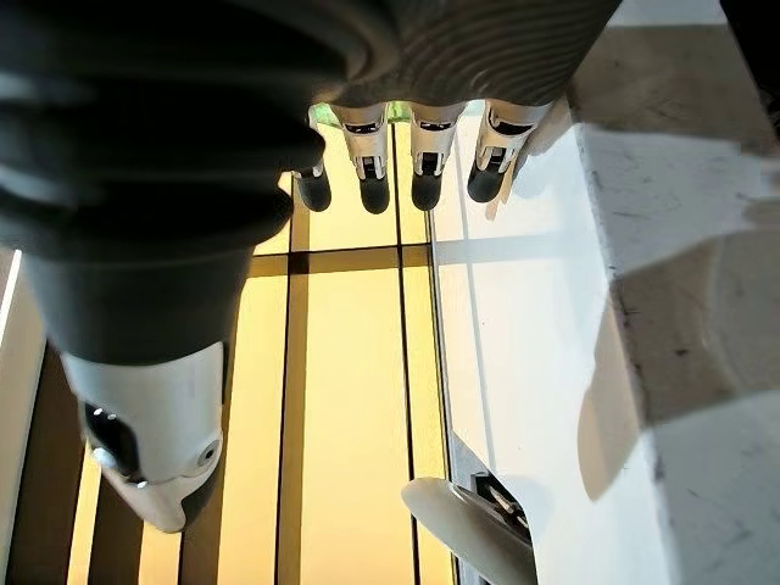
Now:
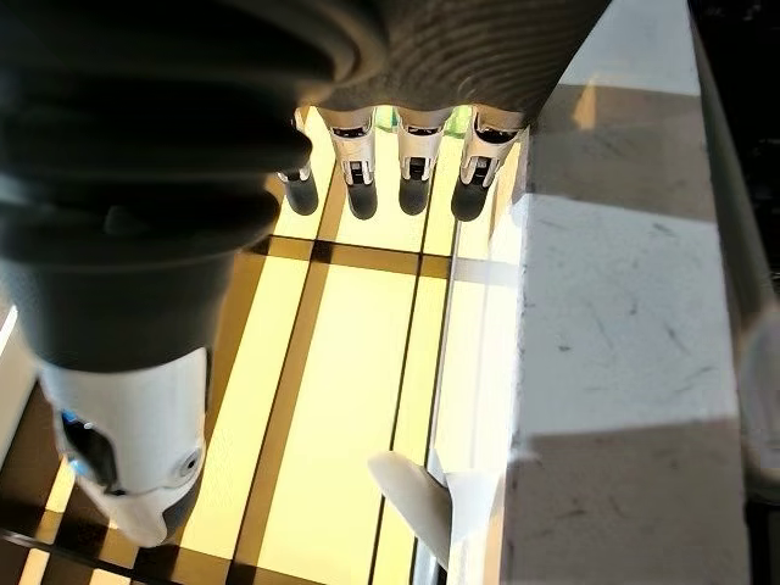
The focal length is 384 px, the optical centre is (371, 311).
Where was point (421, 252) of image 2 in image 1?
[399, 244]
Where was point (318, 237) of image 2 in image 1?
[291, 249]
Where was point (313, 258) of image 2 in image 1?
[291, 271]
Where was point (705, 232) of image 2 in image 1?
out of view
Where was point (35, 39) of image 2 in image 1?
on the gripper
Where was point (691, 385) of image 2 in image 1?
out of view
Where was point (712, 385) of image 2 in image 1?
out of view
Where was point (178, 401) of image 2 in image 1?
on the gripper
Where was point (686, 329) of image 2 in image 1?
out of view
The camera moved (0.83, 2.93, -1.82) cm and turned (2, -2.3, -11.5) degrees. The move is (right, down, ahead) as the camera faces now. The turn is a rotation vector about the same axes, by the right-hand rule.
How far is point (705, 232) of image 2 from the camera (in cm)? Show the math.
Match in image 1: out of view, so can't triangulate
Depth ≈ 7.8 cm
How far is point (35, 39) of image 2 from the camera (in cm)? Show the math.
Match in image 1: it moves with the camera, so can't triangulate
Depth ≈ 4.3 cm
